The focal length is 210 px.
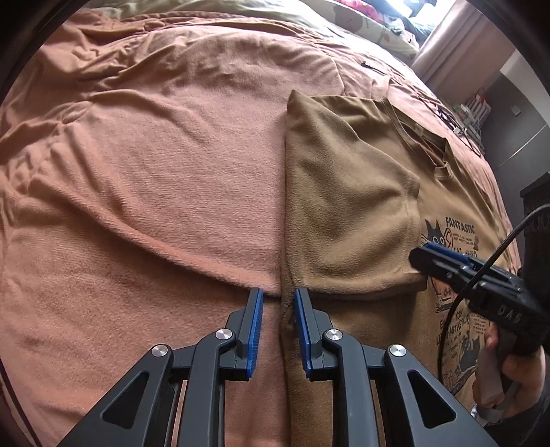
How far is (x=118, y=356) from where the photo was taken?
85 mm

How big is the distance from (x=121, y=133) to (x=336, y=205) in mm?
213

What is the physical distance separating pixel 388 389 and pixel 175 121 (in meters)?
0.245

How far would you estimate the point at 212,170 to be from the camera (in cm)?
15.6

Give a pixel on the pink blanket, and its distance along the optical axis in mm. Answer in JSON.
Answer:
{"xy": [154, 171], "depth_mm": 141}

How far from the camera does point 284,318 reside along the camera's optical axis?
0.121m

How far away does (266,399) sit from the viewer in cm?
9.9

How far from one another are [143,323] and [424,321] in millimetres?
220

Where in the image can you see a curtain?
(457,45)

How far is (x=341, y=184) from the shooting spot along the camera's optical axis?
0.545 feet

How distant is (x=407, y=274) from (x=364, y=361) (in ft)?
0.376

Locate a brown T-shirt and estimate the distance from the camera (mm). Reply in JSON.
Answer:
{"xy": [347, 206], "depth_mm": 162}

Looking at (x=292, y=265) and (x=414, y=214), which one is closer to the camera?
(x=292, y=265)

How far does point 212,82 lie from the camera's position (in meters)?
0.202

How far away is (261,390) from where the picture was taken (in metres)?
0.101

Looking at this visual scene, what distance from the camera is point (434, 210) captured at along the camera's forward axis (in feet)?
0.722

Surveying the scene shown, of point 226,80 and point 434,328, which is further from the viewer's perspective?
point 226,80

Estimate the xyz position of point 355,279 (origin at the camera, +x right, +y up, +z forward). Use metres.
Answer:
(0.056, -0.028, 0.140)

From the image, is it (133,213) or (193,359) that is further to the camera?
(133,213)

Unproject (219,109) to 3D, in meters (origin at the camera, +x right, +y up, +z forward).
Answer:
(-0.060, 0.139, 0.190)
